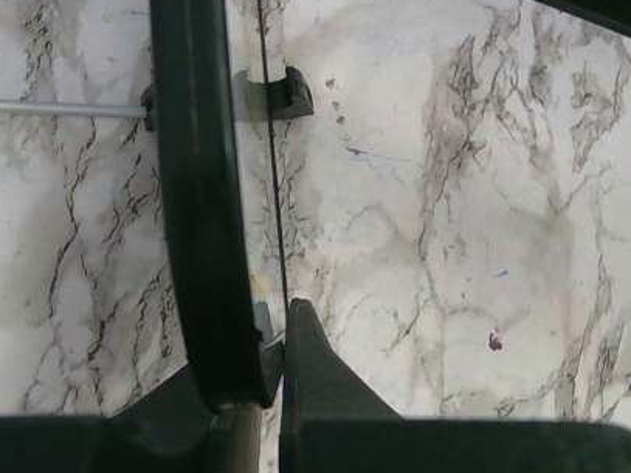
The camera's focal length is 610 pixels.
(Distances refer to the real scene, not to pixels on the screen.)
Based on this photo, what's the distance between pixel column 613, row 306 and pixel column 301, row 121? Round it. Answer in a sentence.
The straight-line distance between pixel column 613, row 306 and pixel column 301, row 121 is 21 centimeters.

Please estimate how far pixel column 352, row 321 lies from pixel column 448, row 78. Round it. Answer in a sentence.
The distance of pixel column 352, row 321 from pixel column 448, row 78 is about 15 centimeters.

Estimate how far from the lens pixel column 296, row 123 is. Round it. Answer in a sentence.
The distance from the camera to pixel column 296, row 123 is 28 centimeters.

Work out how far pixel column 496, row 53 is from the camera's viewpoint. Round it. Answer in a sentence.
From the lens, pixel column 496, row 53 is about 35 centimeters away.

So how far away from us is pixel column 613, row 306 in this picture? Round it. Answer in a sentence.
The camera sees pixel column 613, row 306 at a depth of 35 centimeters.

